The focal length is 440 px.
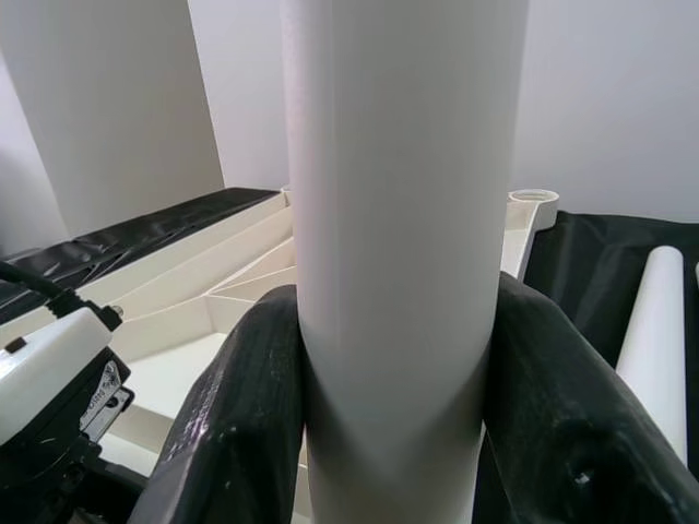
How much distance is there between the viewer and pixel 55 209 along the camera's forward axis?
89.4 centimetres

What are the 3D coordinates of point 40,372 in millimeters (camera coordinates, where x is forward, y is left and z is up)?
(125, 88, -33)

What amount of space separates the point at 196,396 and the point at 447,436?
4.0 cm

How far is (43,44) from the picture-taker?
0.84 metres

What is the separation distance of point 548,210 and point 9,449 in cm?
53.1

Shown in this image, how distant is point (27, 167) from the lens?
35.44 inches

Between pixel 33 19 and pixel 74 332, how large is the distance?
3.209 feet

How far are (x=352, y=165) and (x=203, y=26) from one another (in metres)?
0.90

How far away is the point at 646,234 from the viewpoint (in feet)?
1.58

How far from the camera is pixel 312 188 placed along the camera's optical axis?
0.06m

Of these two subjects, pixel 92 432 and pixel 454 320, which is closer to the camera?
pixel 454 320

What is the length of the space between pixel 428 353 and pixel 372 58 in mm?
41

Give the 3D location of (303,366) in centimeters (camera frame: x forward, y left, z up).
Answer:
(7.3, 0.8, -1.8)

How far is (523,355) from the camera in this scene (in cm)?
6.3

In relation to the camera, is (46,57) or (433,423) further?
(46,57)

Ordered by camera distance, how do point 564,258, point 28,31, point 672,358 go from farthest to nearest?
point 28,31, point 564,258, point 672,358

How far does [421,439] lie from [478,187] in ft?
0.13

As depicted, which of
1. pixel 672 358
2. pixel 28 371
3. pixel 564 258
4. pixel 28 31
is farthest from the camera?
pixel 28 31

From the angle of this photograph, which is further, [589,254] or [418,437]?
[589,254]

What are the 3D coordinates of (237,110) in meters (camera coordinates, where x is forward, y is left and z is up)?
(0.821, 0.209, 0.275)

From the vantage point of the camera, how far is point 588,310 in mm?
372

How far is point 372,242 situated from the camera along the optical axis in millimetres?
60

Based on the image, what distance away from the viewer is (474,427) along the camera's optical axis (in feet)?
0.24
